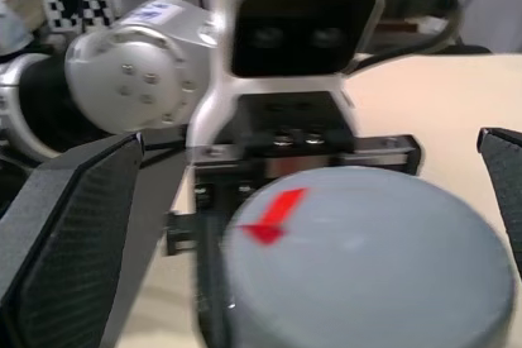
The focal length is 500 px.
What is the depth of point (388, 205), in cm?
8.9
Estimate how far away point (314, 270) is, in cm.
7.6
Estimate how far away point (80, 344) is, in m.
0.069
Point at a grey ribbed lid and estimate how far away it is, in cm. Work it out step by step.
Pixel: (382, 286)
Edges: (228, 272), (512, 297)
Size in the image = sqrt((512 - 228)^2 + (297 - 272)^2) = 285 px
Physical size: about 4.5 cm
Distance = focal length * physical size / size in the image = 500 * 4.5 / 285 = 7.9 cm
